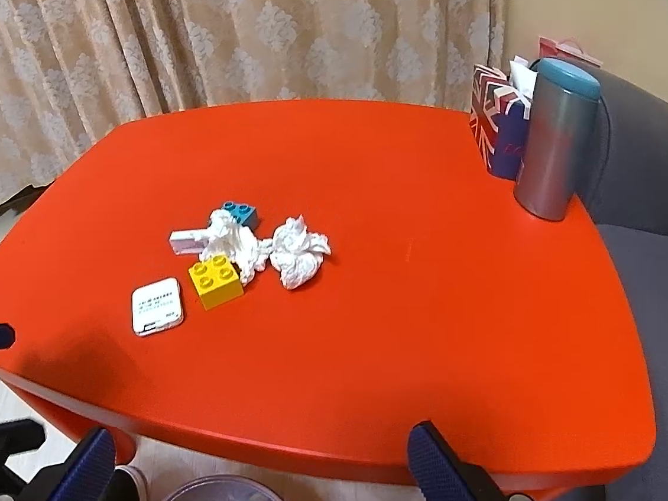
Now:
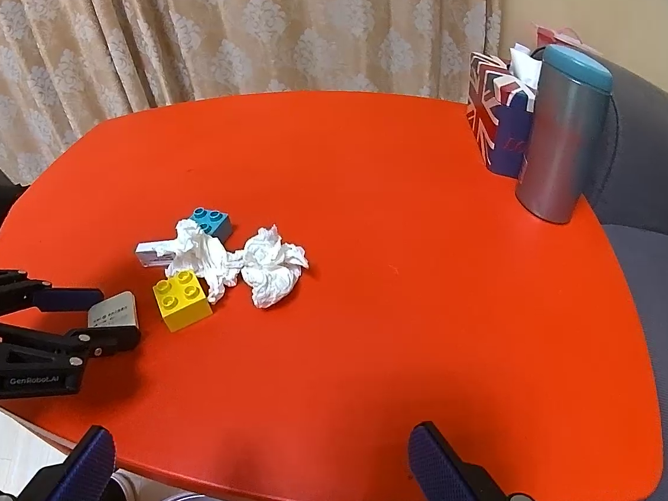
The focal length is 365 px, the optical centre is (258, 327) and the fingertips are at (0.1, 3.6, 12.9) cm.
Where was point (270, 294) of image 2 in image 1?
[298, 276]
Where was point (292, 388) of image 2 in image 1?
[318, 359]
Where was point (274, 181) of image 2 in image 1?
[295, 180]
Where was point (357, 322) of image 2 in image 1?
[374, 302]
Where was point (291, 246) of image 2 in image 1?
[315, 235]
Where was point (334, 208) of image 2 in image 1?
[351, 204]
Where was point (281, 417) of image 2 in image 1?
[308, 385]
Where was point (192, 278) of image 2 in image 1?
[226, 262]
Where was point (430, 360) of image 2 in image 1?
[438, 340]
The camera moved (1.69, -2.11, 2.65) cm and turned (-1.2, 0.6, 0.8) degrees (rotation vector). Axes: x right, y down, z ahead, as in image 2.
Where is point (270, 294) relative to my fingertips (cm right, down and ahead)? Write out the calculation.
In image 1: (298, 276)
Lens distortion: small
Without the rotation = (298, 276) rotated by (1.2, -0.6, -0.8) degrees = (293, 268)
Disparity in y = 268 - 294 = -26 px
Pixels from centre = 268 - 327 = -59 px
Depth = (focal length * move down - pixels from centre * move ahead) / disparity = (365 * (-2.11) - (-59) * 2.65) / (-26) = (-770.15 - (-156.35)) / (-26) = -613.8 / (-26) = 23.6 cm
Right of the camera = (x - centre x) * depth / focal length = (270 - 258) * 23.6 / 365 = 0.8 cm
Down from the camera = (y - centre y) * depth / focal length = (294 - 327) * 23.6 / 365 = -2.1 cm
From the fingertips = (right, down, depth) - fingertips = (0.8, -2.1, 23.6) - (0.1, 3.6, 12.9) = (0.7, -5.7, 10.7) cm
If I closed now, would that point be between the fingertips? no
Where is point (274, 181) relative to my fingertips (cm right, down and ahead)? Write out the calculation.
In image 1: (295, 180)
Lens distortion: too large to triangulate
Depth: about 32.6 cm
Right of the camera: about 1.5 cm
Down from the camera: about -13.8 cm
From the fingertips = (right, down, depth) - fingertips = (1.5, -13.8, 32.6) - (0.1, 3.6, 12.9) = (1.4, -17.4, 19.7) cm
If I closed now, would that point be between the fingertips? no
